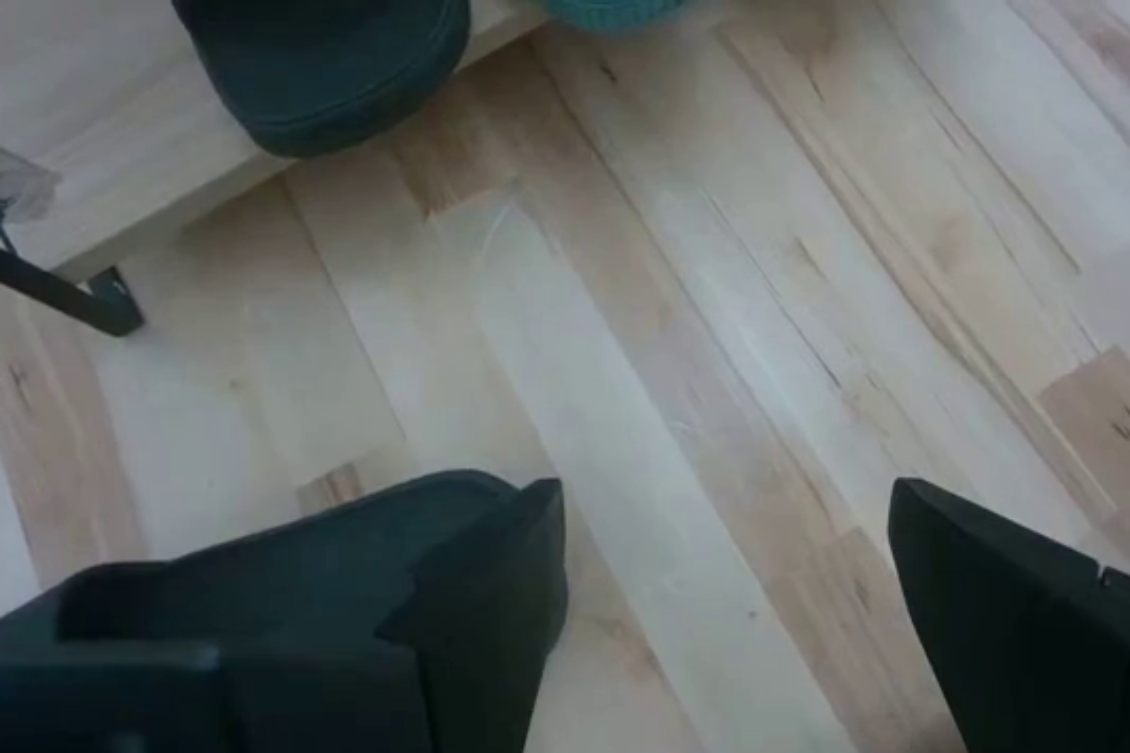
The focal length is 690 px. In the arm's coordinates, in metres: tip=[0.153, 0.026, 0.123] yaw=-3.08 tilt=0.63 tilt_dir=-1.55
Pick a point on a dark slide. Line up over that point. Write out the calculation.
Dark slide: pixel (325, 66)
Where the gripper would land: (683, 543)
Gap right in the image ~ -0.118 m
Gap up in the image ~ 0.147 m
Image right, in the arm's axes = (cos(yaw), sin(yaw)) = (cos(-3.08), sin(-3.08)) = (-0.998, -0.062)
Image up, in the arm's axes = (-sin(yaw), cos(yaw)) = (0.062, -0.998)
Move = gap right * image right + gap up * image up = -0.118 * (-0.998, -0.062) + 0.147 * (0.062, -0.998) = (0.127, -0.139) m
Target = tip + move = (0.153, 0.026) + (0.127, -0.139) = (0.280, -0.113) m
Length of the move = sqrt(0.127**2 + (-0.139)**2) = 0.188 m
Lined up before moving (within 0.02 m)? 0.188 >= 0.02, so no
